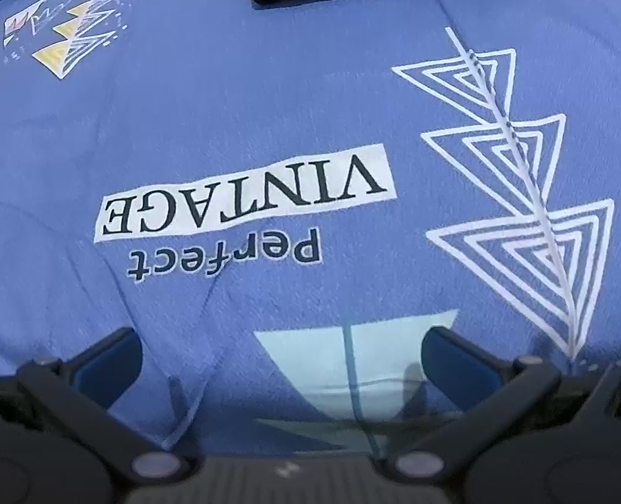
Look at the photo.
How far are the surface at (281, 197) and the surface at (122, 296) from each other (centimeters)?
9.5cm
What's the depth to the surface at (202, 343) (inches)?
7.7in
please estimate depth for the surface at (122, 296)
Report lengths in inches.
8.2in
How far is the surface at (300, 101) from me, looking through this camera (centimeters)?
25.4cm
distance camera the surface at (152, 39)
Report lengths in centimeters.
31.2cm
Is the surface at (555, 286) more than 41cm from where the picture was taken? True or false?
false
